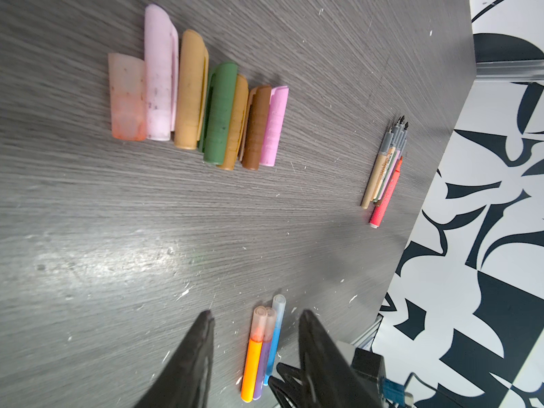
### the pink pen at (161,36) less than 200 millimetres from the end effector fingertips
yes

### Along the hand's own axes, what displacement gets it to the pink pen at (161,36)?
left by 44 millimetres, then up by 103 millimetres, then forward by 72 millimetres

